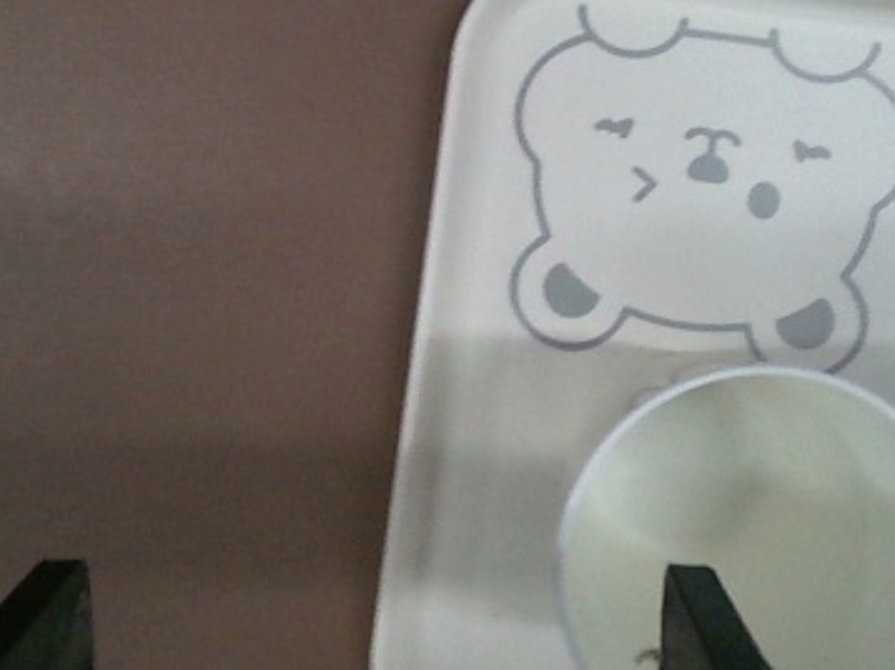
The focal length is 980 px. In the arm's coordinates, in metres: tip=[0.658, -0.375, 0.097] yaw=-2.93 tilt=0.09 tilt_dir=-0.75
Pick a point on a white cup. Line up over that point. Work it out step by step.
White cup: pixel (783, 478)
Spot straight below the gripper: (415, 480)
Offset right in the image ≈ 0.097 m
Offset up in the image ≈ -0.001 m
Image right, in the arm's axes = (cos(yaw), sin(yaw)) = (cos(-2.93), sin(-2.93)) = (-0.978, -0.210)
Image up, in the arm's axes = (-sin(yaw), cos(yaw)) = (0.210, -0.978)
Move = offset right × image right + offset up × image up = 0.097 × (-0.978, -0.210) + (-0.001) × (0.210, -0.978) = (-0.095, -0.019) m
Goal = tip + move = (0.658, -0.375) + (-0.095, -0.019) = (0.563, -0.394) m
Distance to move = √((-0.095)² + (-0.019)²) = 0.097 m
Lined up before the move (within 0.02 m)? 0.097 ≥ 0.02, so no
